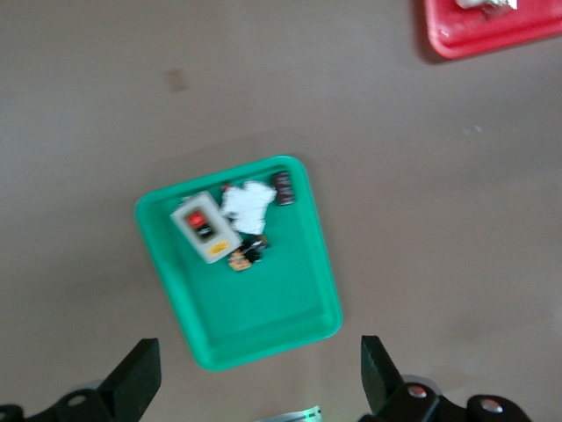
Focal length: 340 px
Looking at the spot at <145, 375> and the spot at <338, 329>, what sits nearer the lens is the spot at <145, 375>.
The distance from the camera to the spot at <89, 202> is 52.5 cm.
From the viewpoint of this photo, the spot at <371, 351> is 13.3 cm away.
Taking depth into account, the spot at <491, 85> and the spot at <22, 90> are 71.0 cm apart.
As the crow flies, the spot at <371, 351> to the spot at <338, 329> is 49.7 cm.
